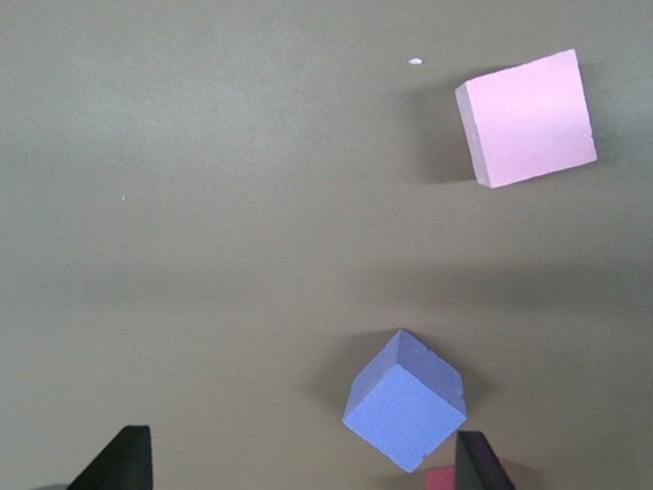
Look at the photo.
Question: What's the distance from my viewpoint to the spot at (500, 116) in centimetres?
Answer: 28.7

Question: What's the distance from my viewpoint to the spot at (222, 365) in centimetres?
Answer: 41.5

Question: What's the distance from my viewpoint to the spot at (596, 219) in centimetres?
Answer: 34.9

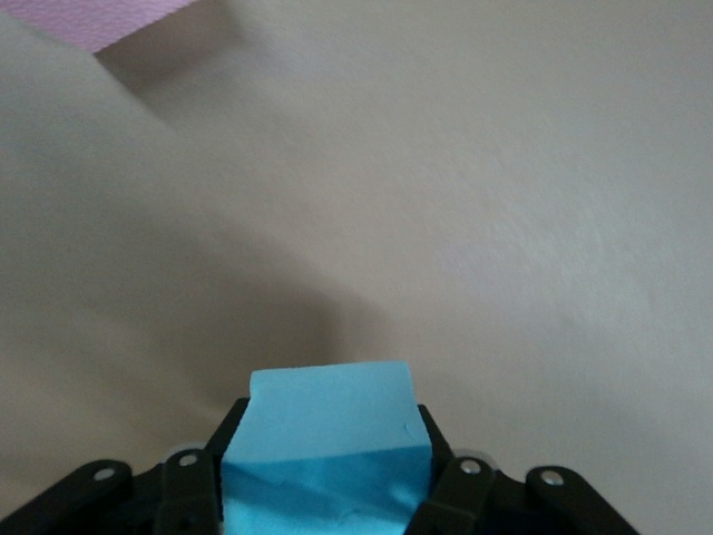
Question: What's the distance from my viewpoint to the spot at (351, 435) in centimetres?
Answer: 12.3

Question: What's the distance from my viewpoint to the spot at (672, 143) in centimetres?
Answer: 19.9

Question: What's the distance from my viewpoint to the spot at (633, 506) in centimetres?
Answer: 24.5

